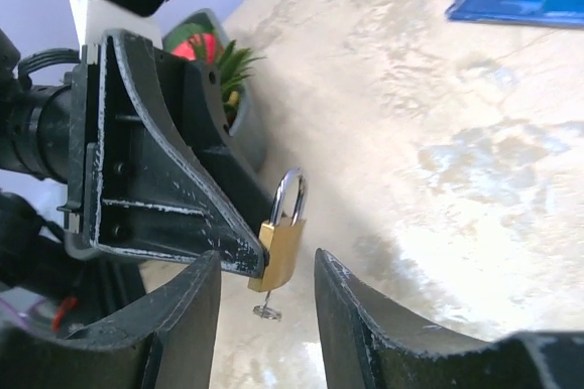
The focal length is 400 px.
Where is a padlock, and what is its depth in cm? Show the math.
Position in the image: (279, 234)
Edges: (268, 292), (295, 167)
Apparent size = √((295 - 268)² + (292 - 167)²) = 128 px
Real size ≈ 5.8 cm
Depth = focal length · real size / apparent size = 400 · 5.8 / 128 = 18.1 cm
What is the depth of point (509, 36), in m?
0.302
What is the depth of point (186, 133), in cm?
22.8
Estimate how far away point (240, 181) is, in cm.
21.5
